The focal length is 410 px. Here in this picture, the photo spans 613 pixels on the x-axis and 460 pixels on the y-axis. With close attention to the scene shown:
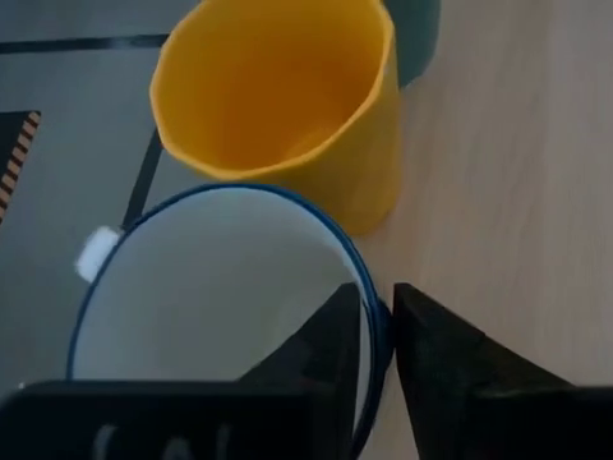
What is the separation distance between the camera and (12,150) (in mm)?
1955

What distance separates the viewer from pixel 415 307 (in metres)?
0.086

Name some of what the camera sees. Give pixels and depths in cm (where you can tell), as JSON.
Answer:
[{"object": "raised shelf", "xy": [572, 192], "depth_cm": 18.3}, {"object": "orange mug", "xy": [279, 90], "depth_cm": 19.3}, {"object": "blue-rimmed white mug", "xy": [208, 294]}]

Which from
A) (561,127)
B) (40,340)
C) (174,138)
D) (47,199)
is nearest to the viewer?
(174,138)

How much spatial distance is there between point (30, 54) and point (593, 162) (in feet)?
8.590

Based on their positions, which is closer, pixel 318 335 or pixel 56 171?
pixel 318 335

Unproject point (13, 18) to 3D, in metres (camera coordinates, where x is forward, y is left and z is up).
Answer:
(2.318, 1.530, 1.110)

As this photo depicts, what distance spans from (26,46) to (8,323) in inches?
56.07

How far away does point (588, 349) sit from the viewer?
0.528 ft

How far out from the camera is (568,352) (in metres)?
0.163

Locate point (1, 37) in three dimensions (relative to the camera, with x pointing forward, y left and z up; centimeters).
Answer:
(229.1, 156.9, 99.5)

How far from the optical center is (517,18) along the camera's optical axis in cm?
22.2

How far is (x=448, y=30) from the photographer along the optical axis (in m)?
0.235

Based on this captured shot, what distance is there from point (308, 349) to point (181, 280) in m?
0.069

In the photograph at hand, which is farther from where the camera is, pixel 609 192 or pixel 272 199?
pixel 609 192

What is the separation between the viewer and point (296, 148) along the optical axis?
218 mm

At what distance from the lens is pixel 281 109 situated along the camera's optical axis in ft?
0.659

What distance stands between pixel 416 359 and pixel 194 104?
130 millimetres
